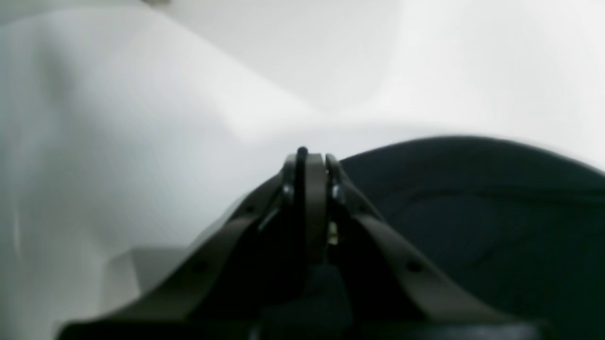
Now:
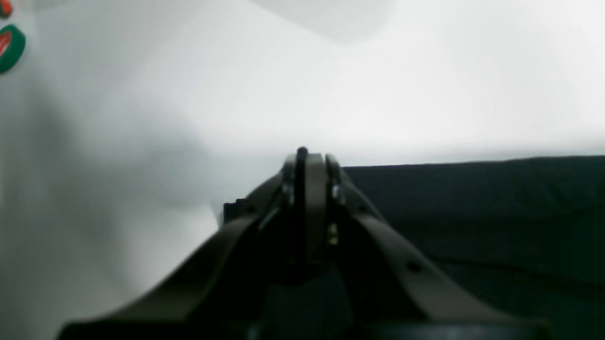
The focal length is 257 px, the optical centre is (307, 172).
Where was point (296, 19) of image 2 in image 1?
[269, 73]
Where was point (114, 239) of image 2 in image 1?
out of view
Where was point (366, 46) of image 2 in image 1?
[359, 121]
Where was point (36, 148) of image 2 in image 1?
out of view
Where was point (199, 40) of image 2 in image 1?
[133, 91]
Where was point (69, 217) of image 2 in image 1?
out of view
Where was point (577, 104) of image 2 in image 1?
out of view
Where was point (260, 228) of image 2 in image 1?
on the gripper
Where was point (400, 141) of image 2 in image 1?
hidden
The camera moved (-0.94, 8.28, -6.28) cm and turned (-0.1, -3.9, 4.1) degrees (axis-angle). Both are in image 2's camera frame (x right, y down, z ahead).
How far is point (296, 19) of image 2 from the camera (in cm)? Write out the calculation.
In image 1: (269, 73)
Lens distortion: small
Without the rotation = (269, 73) rotated by (0.1, 3.9, -4.1) degrees = (280, 76)
Disparity in y = 76 − 19 = 57 px
Pixels from centre = 76 − 172 = -96 px
Depth = (focal length × move down − pixels from centre × move ahead) ÷ disparity = (257 × 8.28 − (-96) × (-6.28)) ÷ 57 = (2127.96 − 602.88) ÷ 57 = 1525.08 ÷ 57 = 26.8 cm
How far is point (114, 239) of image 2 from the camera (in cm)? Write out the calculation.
In image 1: out of view, so can't triangulate
Estimated depth ≈ 21.9 cm
